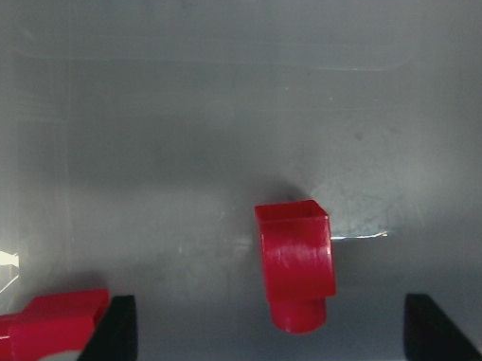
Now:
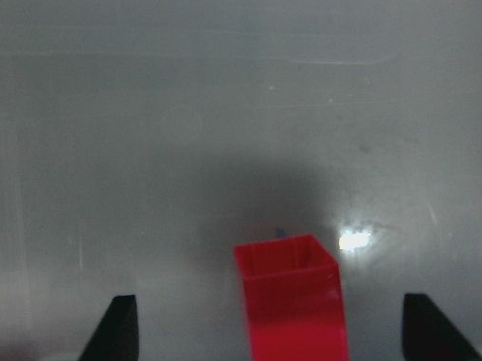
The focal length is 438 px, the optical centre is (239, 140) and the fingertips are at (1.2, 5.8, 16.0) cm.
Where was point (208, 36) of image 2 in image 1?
[238, 48]
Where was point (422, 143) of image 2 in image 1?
[404, 134]
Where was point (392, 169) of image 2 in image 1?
[379, 152]
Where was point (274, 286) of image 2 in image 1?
[280, 228]
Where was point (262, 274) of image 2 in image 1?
[274, 220]
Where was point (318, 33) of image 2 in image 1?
[324, 47]
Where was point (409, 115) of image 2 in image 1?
[394, 111]
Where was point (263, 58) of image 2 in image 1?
[281, 64]
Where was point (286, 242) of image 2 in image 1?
[294, 204]
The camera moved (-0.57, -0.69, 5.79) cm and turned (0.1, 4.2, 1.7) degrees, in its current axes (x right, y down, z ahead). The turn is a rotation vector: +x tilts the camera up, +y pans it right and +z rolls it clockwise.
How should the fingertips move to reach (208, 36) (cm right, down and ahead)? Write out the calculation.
Match in image 1: (238, 48)
Lens distortion: small
With the camera's turn undone = (238, 48) rotated by (-0.1, -4.2, -1.7) degrees = (203, 49)
Shift in y = 49 - 36 = 13 px
Pixels from centre = 49 - 140 = -91 px
Depth = (focal length × move down - pixels from centre × move ahead) / shift = (438 × (-0.69) - (-91) × 5.79) / 13 = (-302.22 - (-526.89)) / 13 = 224.67 / 13 = 17.3 cm
Right of the camera = (x - centre x) × depth / focal length = (208 - 239) × 17.3 / 438 = -1.2 cm
Down from the camera = (y - centre y) × depth / focal length = (36 - 140) × 17.3 / 438 = -4.1 cm
From the fingertips = (right, down, depth) - fingertips = (-1.2, -4.1, 17.3) - (1.2, 5.8, 16.0) = (-2.4, -9.9, 1.3) cm
Would the fingertips close on that exact spot? no
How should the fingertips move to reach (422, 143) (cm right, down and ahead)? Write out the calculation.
Match in image 1: (404, 134)
Lens distortion: small
With the camera's turn undone = (404, 134) rotated by (-0.1, -4.2, -1.7) degrees = (368, 131)
Shift in x = 368 - 422 = -54 px
Pixels from centre = 368 - 239 = 129 px
Depth = (focal length × move right - pixels from centre × move ahead) / shift = (438 × (-0.57) - 129 × 5.79) / (-54) = (-249.66 - 746.91) / (-54) = -996.57 / (-54) = 18.5 cm
Right of the camera = (x - centre x) × depth / focal length = (422 - 239) × 18.5 / 438 = 7.7 cm
Down from the camera = (y - centre y) × depth / focal length = (143 - 140) × 18.5 / 438 = 0.1 cm
From the fingertips = (right, down, depth) - fingertips = (7.7, 0.1, 18.5) - (1.2, 5.8, 16.0) = (6.5, -5.7, 2.5) cm
Would the fingertips close on that exact spot? no
